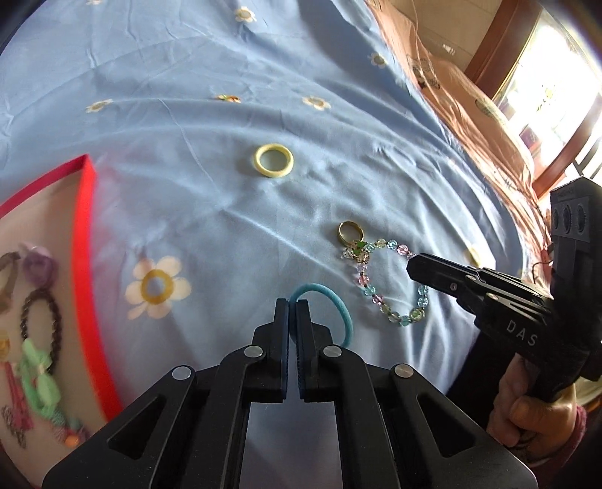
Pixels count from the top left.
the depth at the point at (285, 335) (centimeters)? Around 8.9 centimeters.
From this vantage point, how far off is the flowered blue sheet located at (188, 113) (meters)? Roughly 0.217 meters.
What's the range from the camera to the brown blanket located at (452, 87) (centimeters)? 63.6 centimeters, roughly.
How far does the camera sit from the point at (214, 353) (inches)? 4.8 inches or so.
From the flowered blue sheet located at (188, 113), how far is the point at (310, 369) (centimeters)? Somewhere around 27.3 centimeters.
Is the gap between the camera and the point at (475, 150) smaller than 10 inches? No.
